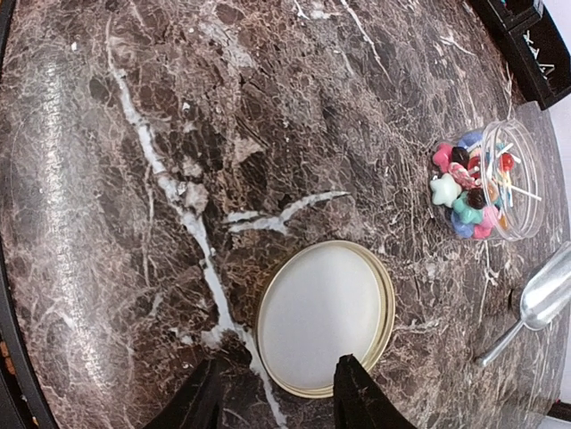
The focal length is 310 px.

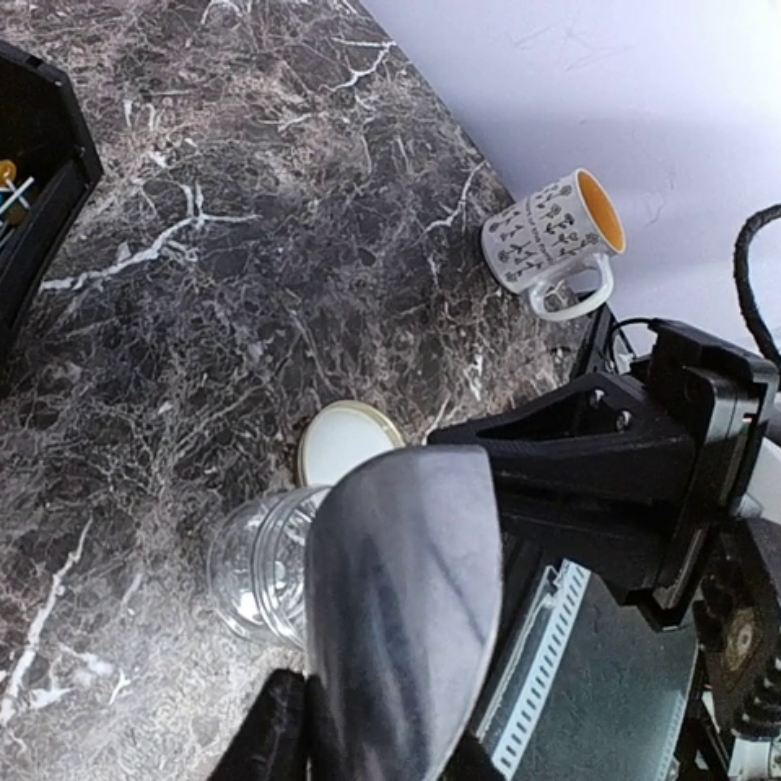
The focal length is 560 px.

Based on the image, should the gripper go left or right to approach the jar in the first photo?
Right
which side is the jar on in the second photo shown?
Left
